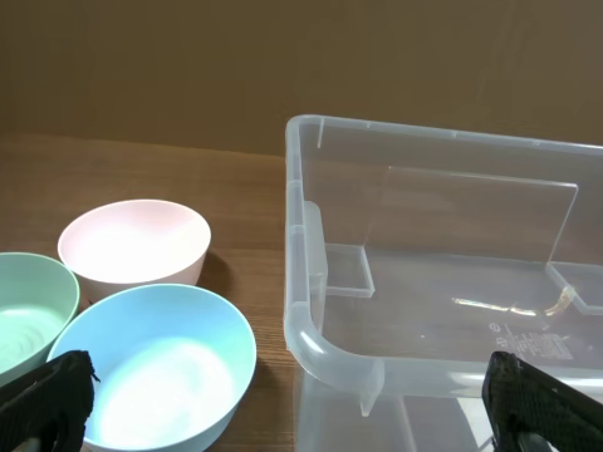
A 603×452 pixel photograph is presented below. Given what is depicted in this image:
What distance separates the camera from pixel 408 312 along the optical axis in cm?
36.0

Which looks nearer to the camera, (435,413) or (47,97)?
(435,413)

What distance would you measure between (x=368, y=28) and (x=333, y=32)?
1.77 inches

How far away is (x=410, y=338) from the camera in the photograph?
33.5 centimetres

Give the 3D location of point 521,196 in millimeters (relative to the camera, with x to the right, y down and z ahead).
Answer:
(215, -29, 402)

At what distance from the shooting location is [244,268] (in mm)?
386

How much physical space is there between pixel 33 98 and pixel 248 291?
45.7 cm

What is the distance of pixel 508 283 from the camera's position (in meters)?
0.409

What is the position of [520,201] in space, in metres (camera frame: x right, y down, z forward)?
(0.216, -0.024, 0.406)

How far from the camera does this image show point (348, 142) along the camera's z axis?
36.9 centimetres

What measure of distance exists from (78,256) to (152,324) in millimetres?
94

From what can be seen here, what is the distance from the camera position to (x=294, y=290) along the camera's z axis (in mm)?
170

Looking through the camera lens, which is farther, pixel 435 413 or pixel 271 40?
pixel 271 40

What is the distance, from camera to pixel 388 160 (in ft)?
1.246

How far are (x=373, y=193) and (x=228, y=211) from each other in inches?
6.70

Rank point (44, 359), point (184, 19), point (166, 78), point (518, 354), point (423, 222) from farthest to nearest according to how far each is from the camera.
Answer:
point (166, 78)
point (184, 19)
point (423, 222)
point (518, 354)
point (44, 359)

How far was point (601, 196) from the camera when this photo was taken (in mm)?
405

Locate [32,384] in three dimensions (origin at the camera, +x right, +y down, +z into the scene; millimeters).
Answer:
(-50, 29, 73)

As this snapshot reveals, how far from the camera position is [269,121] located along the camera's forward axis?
1.930ft

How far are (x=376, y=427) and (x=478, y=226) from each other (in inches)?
9.53

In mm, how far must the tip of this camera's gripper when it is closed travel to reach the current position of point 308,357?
55

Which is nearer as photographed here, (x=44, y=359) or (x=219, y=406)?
(x=44, y=359)

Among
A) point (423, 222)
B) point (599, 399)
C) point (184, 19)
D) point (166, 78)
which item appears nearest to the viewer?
point (599, 399)

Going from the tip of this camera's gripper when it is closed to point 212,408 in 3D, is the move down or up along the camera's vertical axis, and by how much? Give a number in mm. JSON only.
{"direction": "down", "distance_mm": 83}

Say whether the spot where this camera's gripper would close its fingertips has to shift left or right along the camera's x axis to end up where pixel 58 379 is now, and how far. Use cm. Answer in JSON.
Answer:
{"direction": "left", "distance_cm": 4.6}

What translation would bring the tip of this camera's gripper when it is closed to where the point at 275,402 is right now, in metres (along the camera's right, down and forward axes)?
(-0.014, 0.085, 0.178)

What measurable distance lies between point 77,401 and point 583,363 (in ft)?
1.223
